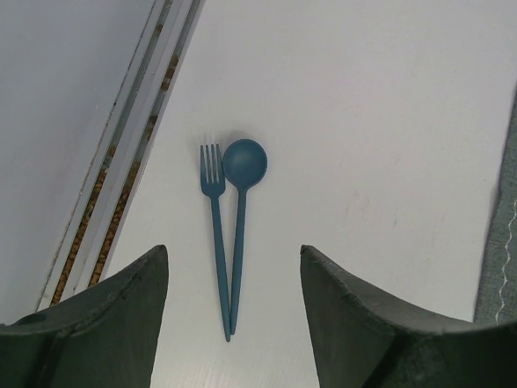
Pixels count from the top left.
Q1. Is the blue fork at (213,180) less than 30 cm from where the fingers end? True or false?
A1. true

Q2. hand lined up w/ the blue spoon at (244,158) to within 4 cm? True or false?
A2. false

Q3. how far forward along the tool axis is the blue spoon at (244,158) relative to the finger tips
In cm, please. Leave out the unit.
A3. 15.9

